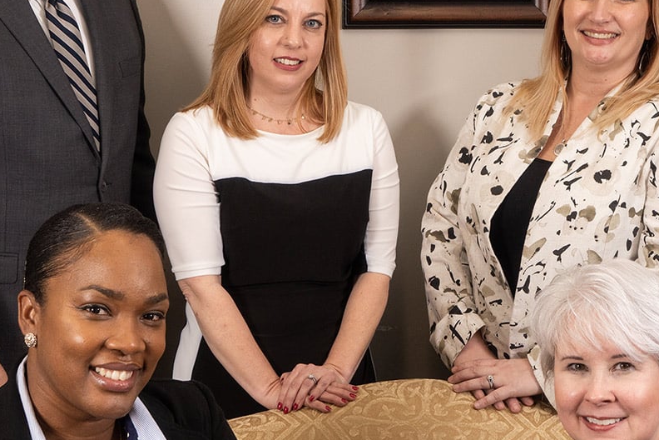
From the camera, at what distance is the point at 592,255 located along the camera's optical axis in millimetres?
2166

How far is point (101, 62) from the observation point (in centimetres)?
240

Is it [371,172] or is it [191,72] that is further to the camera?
[191,72]

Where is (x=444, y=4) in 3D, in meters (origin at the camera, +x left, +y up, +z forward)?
(-0.31, 0.58, 2.87)

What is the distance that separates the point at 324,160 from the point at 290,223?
0.16 meters

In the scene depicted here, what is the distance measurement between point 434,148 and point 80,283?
166 cm

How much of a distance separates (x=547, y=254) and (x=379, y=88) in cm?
93

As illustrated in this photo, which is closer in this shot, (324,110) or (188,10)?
(324,110)

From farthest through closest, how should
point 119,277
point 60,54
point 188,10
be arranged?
point 188,10
point 60,54
point 119,277

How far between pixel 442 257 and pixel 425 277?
0.20 ft

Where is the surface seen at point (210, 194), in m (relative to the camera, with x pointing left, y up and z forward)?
(0.25, 0.06, 2.35)

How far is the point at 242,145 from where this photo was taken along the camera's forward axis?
2374 mm

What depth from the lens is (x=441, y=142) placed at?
298cm

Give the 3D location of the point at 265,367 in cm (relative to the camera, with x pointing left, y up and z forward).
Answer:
(13, -31, 231)

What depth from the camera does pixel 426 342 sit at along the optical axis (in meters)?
3.03

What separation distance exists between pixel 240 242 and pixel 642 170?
867 mm

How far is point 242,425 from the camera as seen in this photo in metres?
2.15

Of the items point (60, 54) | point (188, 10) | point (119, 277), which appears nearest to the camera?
point (119, 277)

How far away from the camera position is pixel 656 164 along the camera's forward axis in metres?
2.15

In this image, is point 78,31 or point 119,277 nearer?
point 119,277

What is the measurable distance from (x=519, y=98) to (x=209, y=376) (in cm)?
93

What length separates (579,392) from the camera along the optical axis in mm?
1540

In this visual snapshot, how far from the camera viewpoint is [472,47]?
9.55 feet
